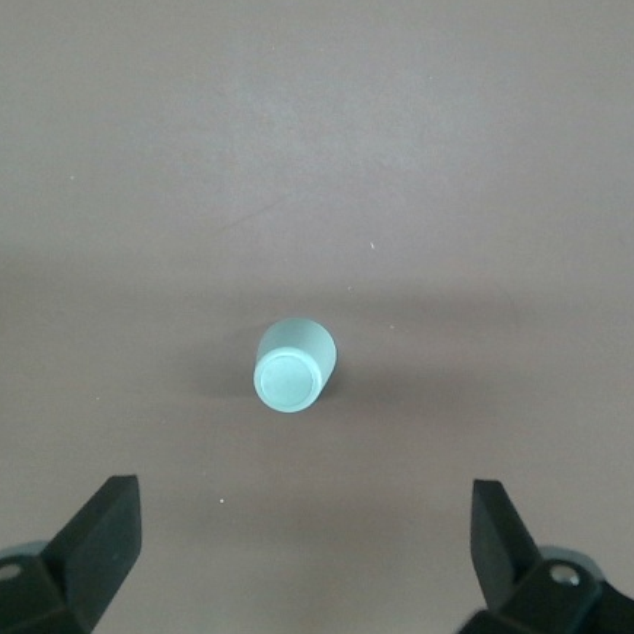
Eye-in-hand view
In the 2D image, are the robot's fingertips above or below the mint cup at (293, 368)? Below.
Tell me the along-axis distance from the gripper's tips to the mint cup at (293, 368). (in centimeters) Around 29.8 centimeters.
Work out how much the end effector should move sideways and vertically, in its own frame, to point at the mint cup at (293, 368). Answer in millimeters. 32 millimeters to the left and 41 millimeters down.
